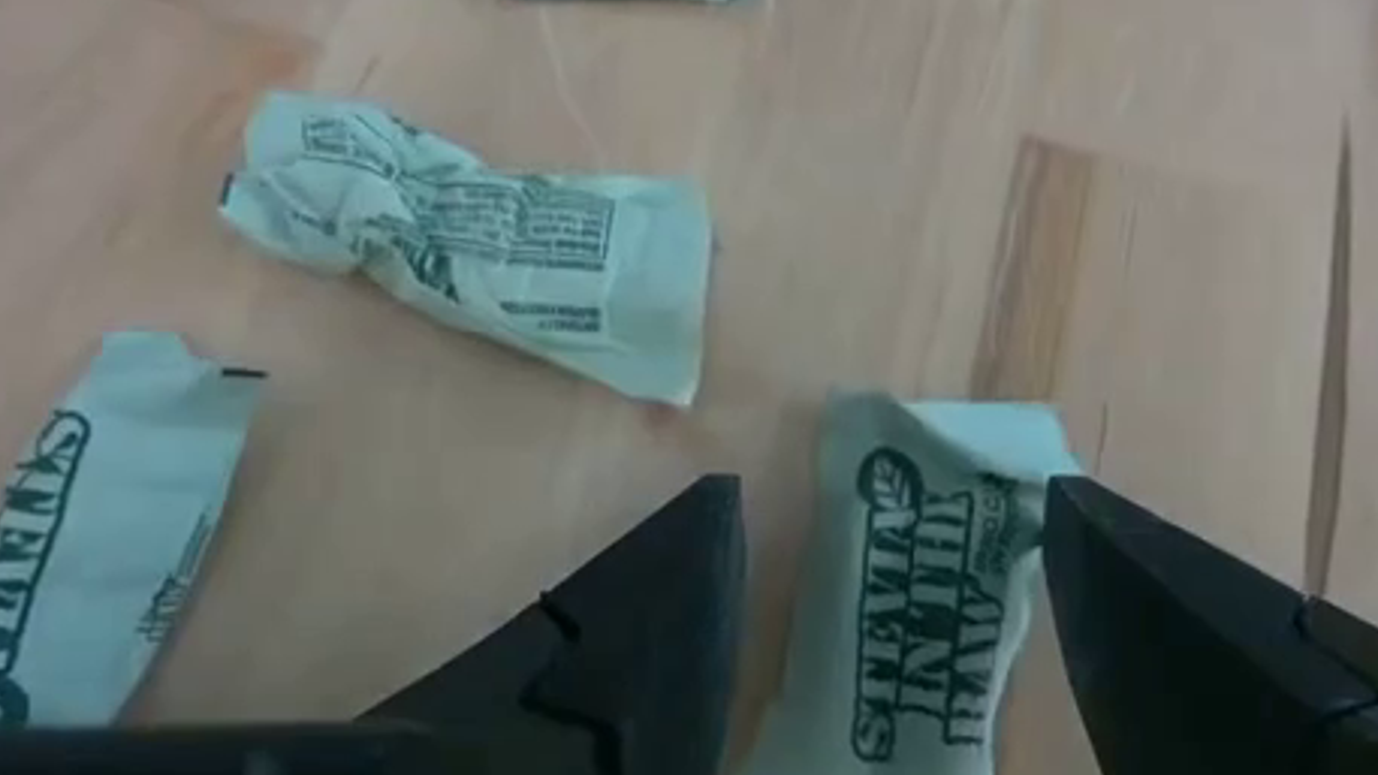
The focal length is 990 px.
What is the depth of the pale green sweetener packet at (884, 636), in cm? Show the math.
Physical size ≈ 2.3 cm
Edges: (797, 617), (1009, 665)
Size in pixels = √((1009 − 797)² + (665 − 617)²) = 217 px
Distance from the camera = focal length × physical size / size in pixels = 990 × 2.3 / 217 = 10.5 cm
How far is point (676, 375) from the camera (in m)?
0.107
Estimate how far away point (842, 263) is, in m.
0.120
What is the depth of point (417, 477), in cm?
10.8
